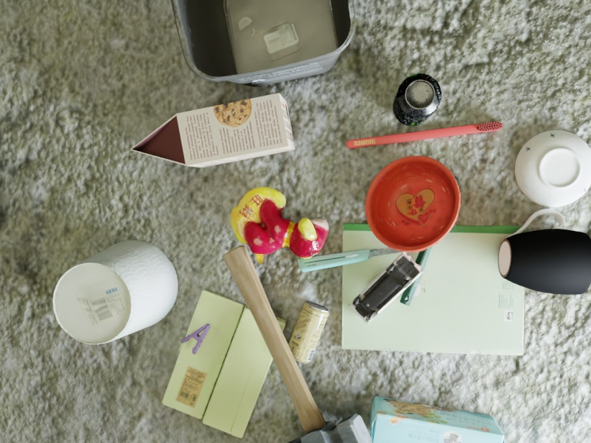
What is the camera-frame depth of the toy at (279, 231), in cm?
91.8
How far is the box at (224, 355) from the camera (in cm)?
96.3
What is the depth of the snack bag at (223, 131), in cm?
90.3
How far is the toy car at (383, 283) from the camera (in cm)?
90.7
